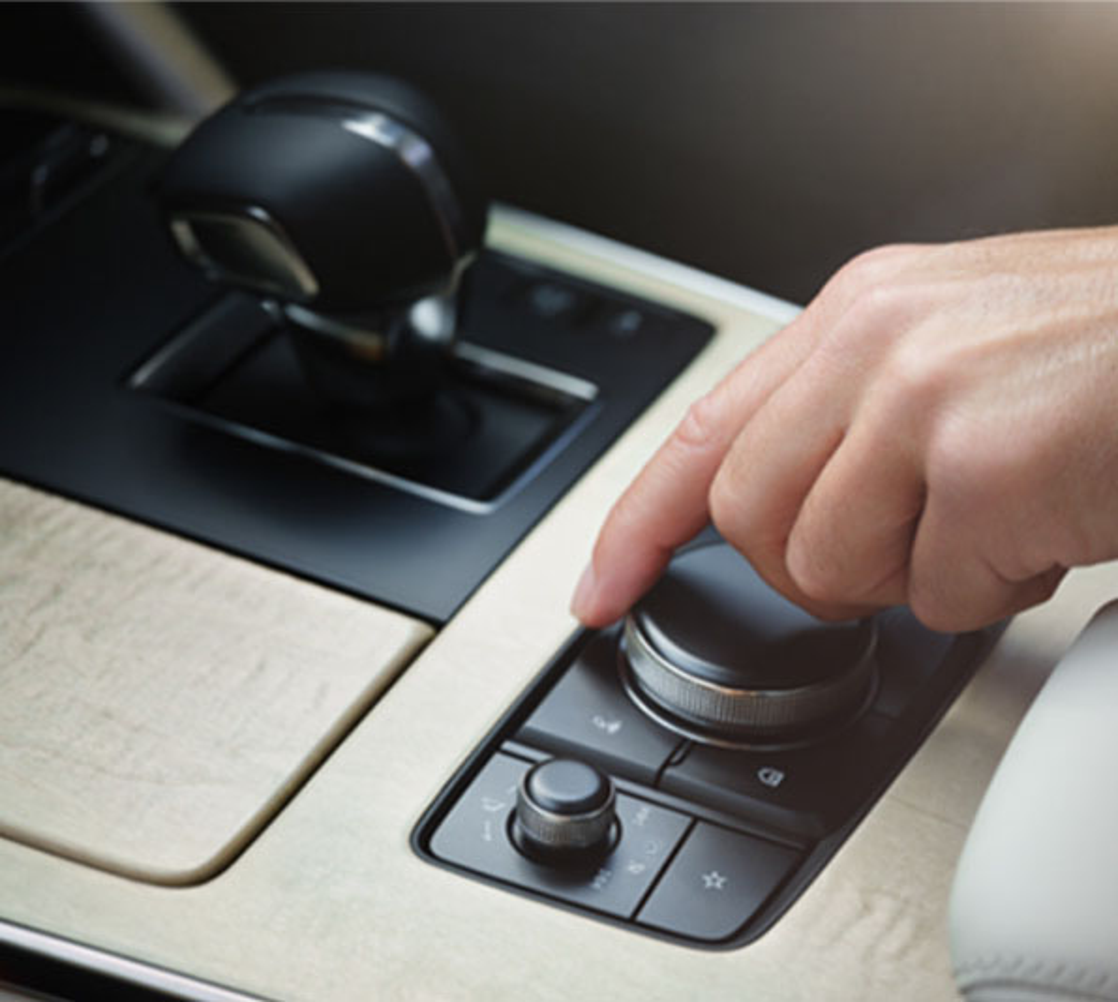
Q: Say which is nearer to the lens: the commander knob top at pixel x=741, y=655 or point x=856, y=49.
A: Going with the commander knob top at pixel x=741, y=655.
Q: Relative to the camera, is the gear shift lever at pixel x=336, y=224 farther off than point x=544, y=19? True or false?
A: false
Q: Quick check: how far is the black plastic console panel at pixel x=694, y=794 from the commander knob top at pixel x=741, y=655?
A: The distance is about 3.7 cm.
